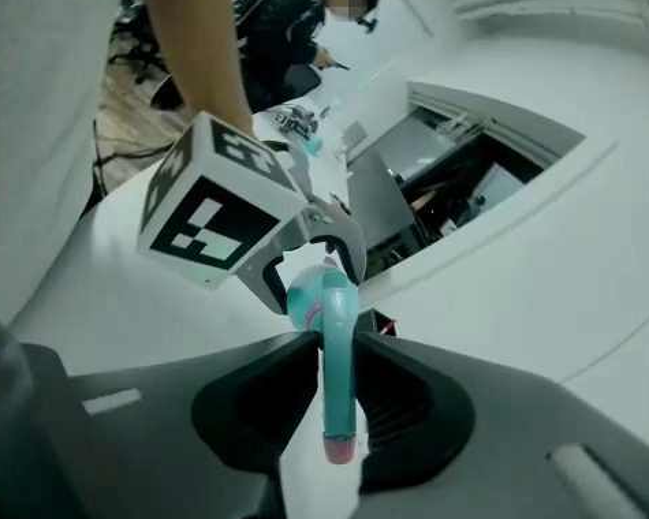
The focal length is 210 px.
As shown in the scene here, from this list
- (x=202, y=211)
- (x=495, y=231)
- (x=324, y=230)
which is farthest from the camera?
(x=495, y=231)

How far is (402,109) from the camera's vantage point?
6.050 ft

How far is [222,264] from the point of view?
0.12 meters

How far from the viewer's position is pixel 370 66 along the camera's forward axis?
4.854 ft

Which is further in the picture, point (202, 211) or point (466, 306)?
point (466, 306)

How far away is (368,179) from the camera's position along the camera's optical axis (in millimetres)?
923

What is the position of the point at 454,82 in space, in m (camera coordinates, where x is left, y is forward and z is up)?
(-0.975, 1.024, 1.296)

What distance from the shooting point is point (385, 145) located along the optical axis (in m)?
1.99

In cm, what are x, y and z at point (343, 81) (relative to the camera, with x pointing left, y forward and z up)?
(-17.2, 159.9, 177.8)

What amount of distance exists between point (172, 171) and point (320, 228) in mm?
113

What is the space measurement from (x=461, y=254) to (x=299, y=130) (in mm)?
799

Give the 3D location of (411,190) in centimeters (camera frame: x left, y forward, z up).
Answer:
(-60.9, 130.1, 46.9)

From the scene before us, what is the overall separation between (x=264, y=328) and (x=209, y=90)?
0.34 m

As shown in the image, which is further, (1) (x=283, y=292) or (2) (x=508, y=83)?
(2) (x=508, y=83)

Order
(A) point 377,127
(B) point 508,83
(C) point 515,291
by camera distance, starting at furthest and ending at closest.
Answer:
(A) point 377,127 → (B) point 508,83 → (C) point 515,291

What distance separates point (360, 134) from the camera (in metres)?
1.39

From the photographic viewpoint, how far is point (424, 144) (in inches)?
61.46

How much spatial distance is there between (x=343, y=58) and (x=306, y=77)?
0.46 meters

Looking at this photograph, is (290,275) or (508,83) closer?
(290,275)

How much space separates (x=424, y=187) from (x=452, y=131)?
18.38 inches

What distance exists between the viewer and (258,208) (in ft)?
0.33

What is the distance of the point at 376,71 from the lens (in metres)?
1.52

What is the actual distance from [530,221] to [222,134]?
0.80 m
